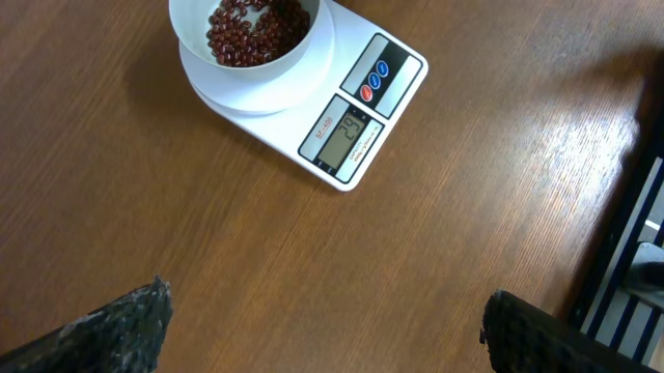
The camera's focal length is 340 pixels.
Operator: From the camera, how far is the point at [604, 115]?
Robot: 0.331 metres.
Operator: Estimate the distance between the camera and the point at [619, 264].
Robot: 0.292 metres.
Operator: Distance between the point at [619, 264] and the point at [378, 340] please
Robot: 0.222 metres.
